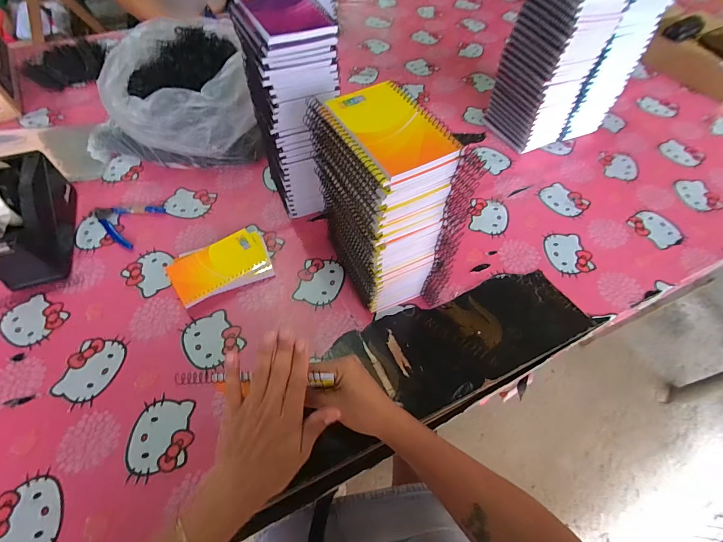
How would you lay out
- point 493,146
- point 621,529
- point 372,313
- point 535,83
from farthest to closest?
1. point 621,529
2. point 493,146
3. point 535,83
4. point 372,313

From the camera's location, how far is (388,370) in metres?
0.468

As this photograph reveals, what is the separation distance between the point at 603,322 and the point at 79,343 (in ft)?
2.445

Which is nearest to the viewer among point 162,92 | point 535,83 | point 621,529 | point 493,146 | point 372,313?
point 372,313

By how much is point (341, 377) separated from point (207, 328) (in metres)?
0.227

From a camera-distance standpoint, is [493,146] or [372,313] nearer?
[372,313]

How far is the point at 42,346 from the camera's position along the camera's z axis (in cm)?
47.9

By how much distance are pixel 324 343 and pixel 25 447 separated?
364 millimetres

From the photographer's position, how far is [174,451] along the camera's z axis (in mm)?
411

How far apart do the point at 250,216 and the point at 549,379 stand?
1240 millimetres

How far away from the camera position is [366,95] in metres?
0.369

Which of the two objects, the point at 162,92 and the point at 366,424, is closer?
the point at 366,424

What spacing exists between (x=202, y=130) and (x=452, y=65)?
675 mm

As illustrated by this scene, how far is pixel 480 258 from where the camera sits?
1.880 ft

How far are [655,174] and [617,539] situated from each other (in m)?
1.179

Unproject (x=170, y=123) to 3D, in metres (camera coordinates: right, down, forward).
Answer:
(-0.325, -0.251, 0.598)

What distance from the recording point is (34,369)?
460 mm

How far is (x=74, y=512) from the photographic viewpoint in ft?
1.238

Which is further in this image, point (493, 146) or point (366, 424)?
point (493, 146)

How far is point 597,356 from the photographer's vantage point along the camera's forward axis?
1327 millimetres

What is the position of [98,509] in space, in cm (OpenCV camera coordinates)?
(-28.3, 25.7, 37.8)

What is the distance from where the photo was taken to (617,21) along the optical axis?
55.5cm

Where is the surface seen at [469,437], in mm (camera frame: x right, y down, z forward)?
(395, 608, 1285)
